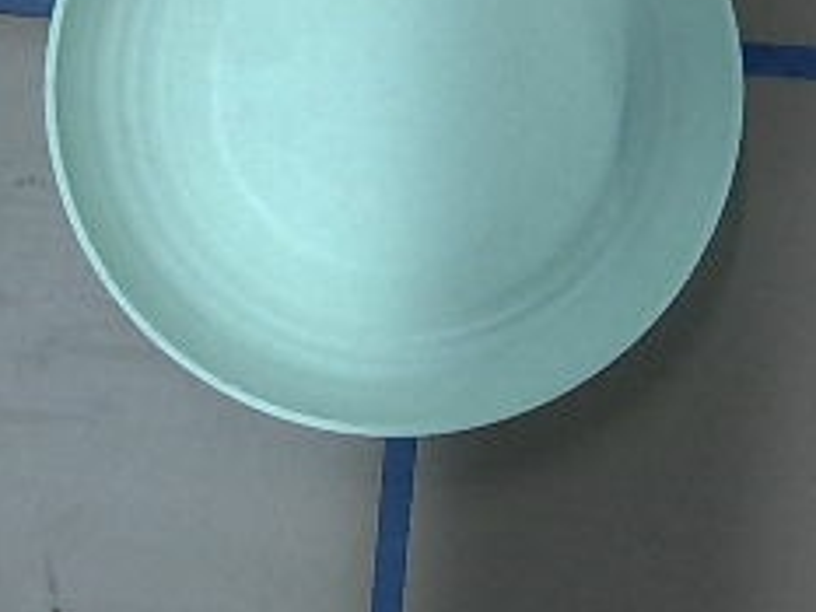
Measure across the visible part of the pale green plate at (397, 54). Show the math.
Real size ≈ 19.8 cm
Edges: (50, 90), (740, 90)
Apparent size = 740 − 50 = 690 px
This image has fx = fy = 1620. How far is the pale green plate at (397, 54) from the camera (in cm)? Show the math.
Distance = focal length × real size / apparent size = 1620 × 19.8 / 690 = 46.5 cm
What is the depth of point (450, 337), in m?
0.491
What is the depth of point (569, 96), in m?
0.486
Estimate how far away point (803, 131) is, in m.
0.491
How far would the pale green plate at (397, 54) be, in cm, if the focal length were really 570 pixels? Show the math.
Distance = focal length × real size / apparent size = 570 × 19.8 / 690 = 16.4 cm
